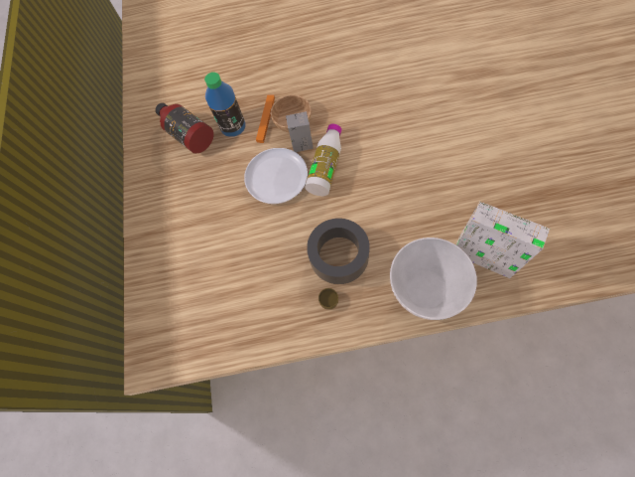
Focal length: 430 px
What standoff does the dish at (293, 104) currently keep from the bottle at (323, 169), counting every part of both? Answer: About 0.047 m
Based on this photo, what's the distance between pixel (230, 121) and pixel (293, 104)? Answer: About 0.150 m
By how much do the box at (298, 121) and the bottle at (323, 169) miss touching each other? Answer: About 0.014 m
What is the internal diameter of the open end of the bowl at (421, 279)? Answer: About 0.137 m
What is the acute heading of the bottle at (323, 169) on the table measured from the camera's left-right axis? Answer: About 75°
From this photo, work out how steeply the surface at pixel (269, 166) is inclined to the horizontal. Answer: About 0°
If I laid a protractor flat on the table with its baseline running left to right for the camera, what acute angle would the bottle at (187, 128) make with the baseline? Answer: About 41°
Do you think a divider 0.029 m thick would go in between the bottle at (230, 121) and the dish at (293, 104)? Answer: Yes
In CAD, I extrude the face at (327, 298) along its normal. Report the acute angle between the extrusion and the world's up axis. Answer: About 1°
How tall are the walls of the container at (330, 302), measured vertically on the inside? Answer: About 0.014 m
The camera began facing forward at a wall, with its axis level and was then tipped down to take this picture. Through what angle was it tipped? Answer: About 67°
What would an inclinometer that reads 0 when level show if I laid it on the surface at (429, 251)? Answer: About 65°
